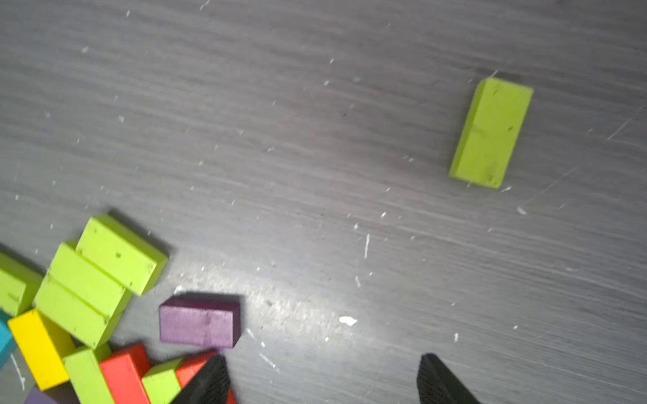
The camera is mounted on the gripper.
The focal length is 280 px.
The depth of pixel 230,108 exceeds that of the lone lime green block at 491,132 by 35 mm.
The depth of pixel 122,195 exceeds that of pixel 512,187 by 37 mm.
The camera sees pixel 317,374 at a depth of 221 mm.
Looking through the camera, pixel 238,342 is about 227 mm away.
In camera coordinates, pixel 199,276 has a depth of 226 mm.
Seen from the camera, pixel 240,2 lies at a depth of 200 mm.
